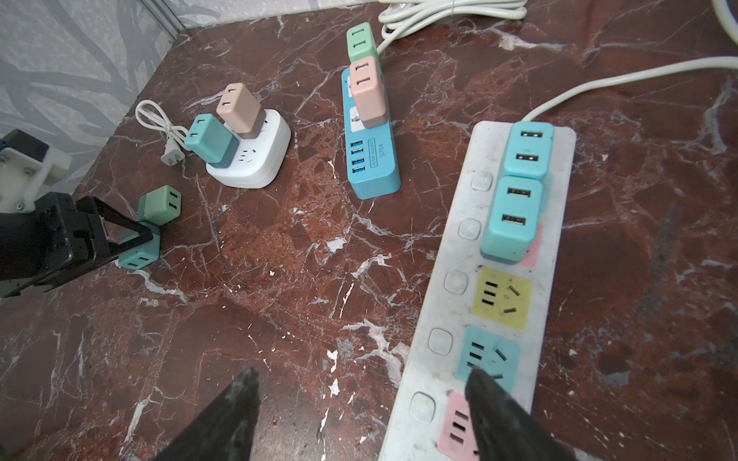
Q: If the arm carries something sideways from the teal plug near (137, 256) to the white power strip near (443, 311), which direction does it move across the picture, left or right?
A: right
Q: In a mirror-image copy of this photo, is the teal plug near (137, 256) to the left or right of the white power strip near (443, 311)?
A: right
Q: First claim: the teal plug near (137, 256) is nearer the camera than the white power strip near (443, 311). Second claim: the white power strip near (443, 311) is nearer the camera than the teal plug near (137, 256). Which is false, the first claim or the second claim?
A: the first claim
